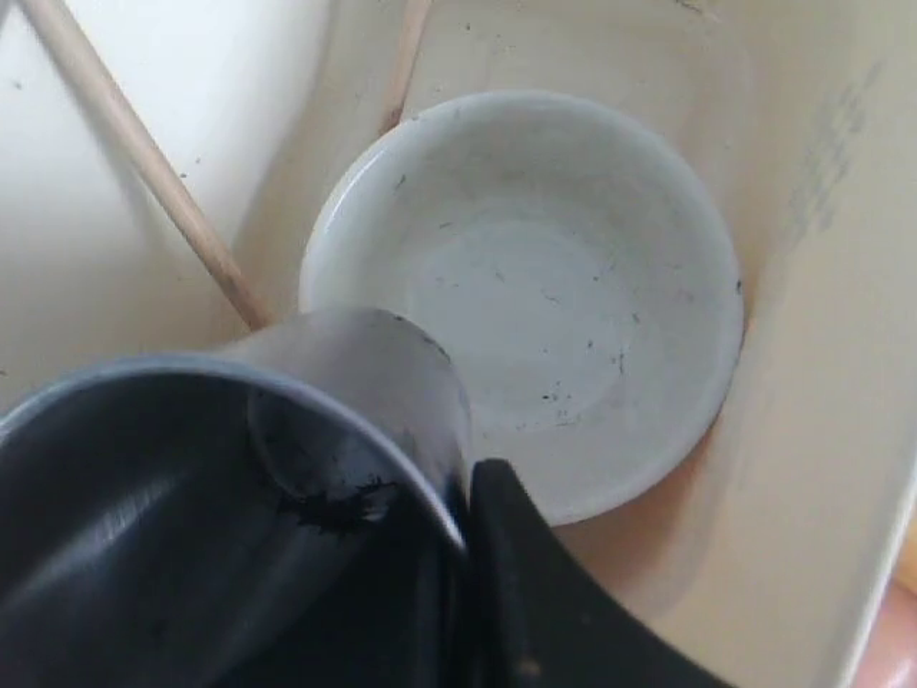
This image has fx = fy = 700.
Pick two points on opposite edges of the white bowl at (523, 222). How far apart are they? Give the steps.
Physical size ≈ 13.6 cm
Opposite edges: (383, 139), (711, 421)
Size in pixels = √((711 − 383)² + (421 − 139)²) = 433 px
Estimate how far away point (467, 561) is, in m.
0.09
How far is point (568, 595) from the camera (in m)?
0.08
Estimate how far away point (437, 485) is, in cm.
10.1
